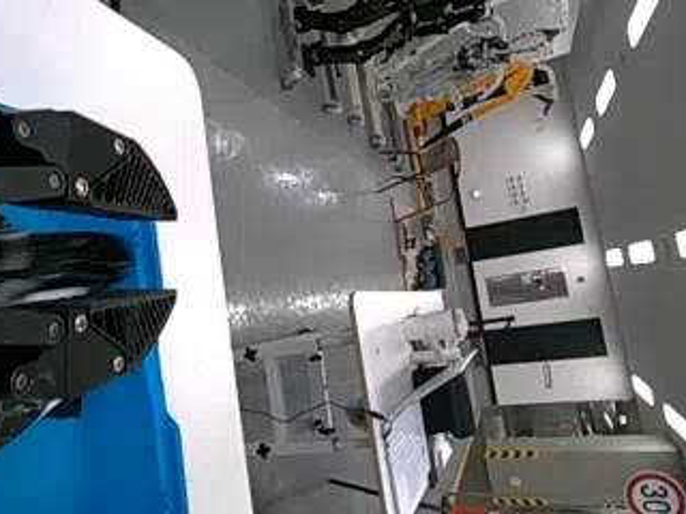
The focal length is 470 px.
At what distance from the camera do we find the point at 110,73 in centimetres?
42.5

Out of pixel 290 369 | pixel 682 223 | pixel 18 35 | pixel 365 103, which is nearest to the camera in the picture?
pixel 18 35

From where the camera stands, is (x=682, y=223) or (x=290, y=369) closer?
(x=290, y=369)

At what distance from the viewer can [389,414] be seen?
1.140m

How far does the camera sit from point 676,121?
4.576m

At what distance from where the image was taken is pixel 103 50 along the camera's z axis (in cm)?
42.2

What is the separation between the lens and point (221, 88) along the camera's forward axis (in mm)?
2058

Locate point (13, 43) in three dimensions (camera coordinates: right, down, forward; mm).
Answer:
(-250, -163, 337)

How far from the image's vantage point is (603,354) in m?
8.290

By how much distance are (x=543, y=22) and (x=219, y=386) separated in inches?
257.12

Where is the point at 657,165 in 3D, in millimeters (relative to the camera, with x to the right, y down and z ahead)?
(3495, -1019, 5292)

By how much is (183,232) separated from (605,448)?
8.164m

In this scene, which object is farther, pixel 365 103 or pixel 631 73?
pixel 631 73

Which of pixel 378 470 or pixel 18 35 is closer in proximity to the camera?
pixel 18 35

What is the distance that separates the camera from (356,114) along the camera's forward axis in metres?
3.799

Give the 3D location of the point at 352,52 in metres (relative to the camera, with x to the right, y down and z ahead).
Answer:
(0.058, -1.327, 2.993)

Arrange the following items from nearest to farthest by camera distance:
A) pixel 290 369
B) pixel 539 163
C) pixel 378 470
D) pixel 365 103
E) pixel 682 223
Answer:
pixel 378 470 < pixel 290 369 < pixel 365 103 < pixel 682 223 < pixel 539 163

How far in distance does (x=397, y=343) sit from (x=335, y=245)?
1731 millimetres

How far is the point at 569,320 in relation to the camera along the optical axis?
8389 millimetres

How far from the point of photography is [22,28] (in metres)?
0.346

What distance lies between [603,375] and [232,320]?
840.1 centimetres

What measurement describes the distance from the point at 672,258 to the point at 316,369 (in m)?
4.831

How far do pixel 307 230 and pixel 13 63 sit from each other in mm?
2371
